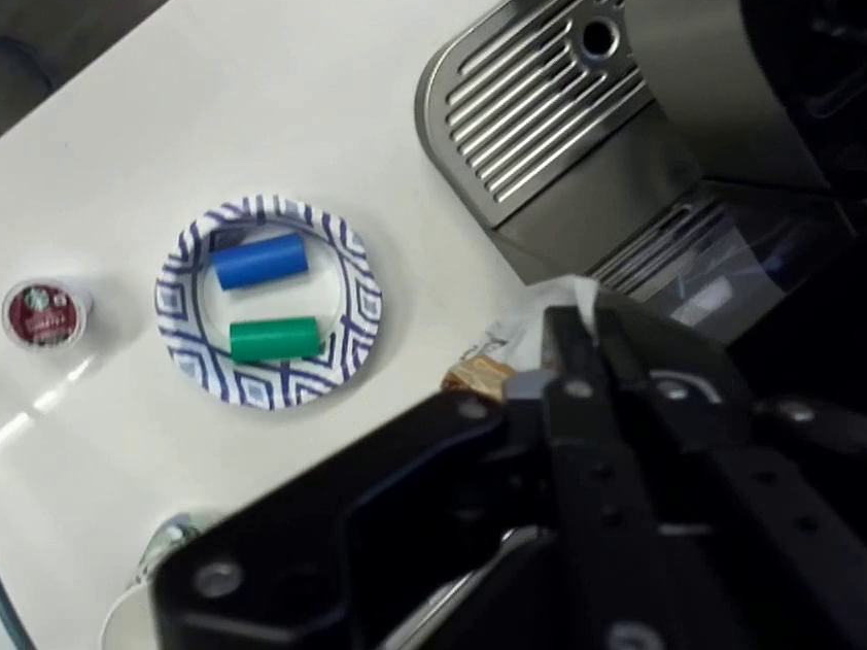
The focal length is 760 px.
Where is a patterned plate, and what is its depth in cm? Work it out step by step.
Pixel: (268, 385)
Edges: (165, 341), (368, 264)
Apparent size = √((368 - 165)² + (341 - 264)²) = 217 px
Actual size ≈ 14.6 cm
Depth = focal length · actual size / apparent size = 760 · 14.6 / 217 = 51.1 cm
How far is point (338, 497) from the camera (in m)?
0.099
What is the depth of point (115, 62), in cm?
50.0
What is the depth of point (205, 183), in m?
0.525
